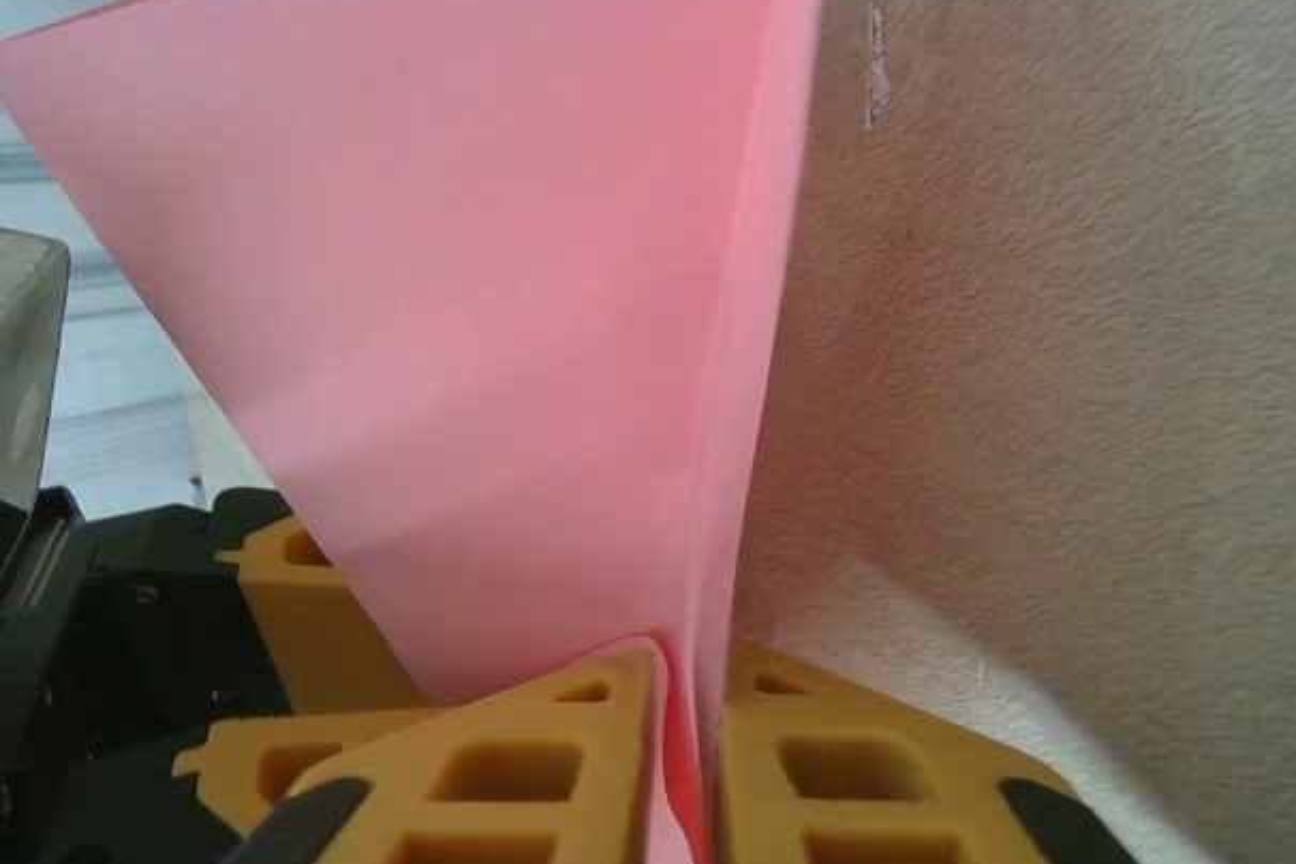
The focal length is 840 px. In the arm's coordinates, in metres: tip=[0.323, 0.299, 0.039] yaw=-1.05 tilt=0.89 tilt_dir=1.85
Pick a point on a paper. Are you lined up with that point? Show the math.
Paper: pixel (439, 170)
Going straight down, the gripper lands at: (847, 598)
Error right in the picture ~ -0.040 m
Error up in the picture ~ 0.054 m
Picture right, in the arm's axes = (cos(yaw), sin(yaw)) = (cos(-1.05), sin(-1.05)) = (0.498, -0.867)
Picture up, in the arm's axes = (-sin(yaw), cos(yaw)) = (0.867, 0.498)
Move = error right * picture right + error up * picture up = -0.040 * (0.498, -0.867) + 0.054 * (0.867, 0.498) = (0.027, 0.062) m
Target = tip + move = (0.323, 0.299) + (0.027, 0.062) = (0.350, 0.361) m
Distance to move = sqrt(0.027**2 + 0.062**2) = 0.068 m
Lined up (within 0.02 m)? 0.068 >= 0.02, so no
